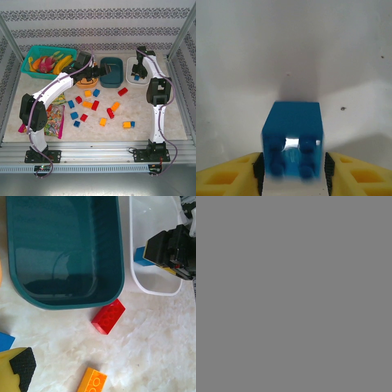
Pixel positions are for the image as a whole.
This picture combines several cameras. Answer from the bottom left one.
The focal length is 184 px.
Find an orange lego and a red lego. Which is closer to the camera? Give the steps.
Orange lego: at (90, 387), depth ≈ 29.0 cm
Red lego: at (109, 316), depth ≈ 32.7 cm
Comparison: 29.0 < 32.7
Closer: orange lego
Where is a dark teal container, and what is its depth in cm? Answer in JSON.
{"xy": [115, 270], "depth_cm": 30.6}
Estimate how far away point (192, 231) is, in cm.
28.9
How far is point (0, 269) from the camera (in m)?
0.187
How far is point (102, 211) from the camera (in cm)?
32.8
